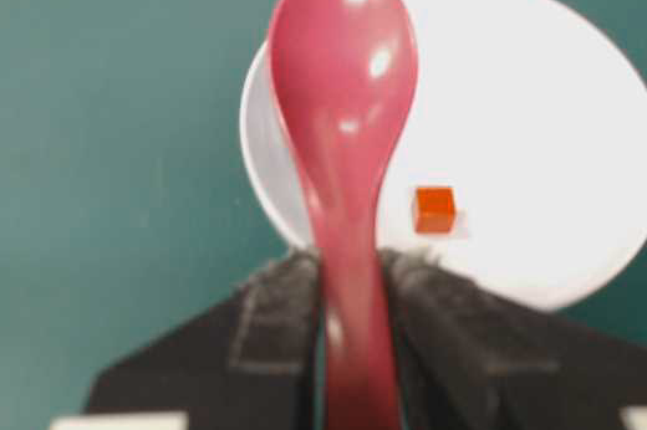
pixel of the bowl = <539, 114>
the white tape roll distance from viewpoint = Not in the image
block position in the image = <433, 210>
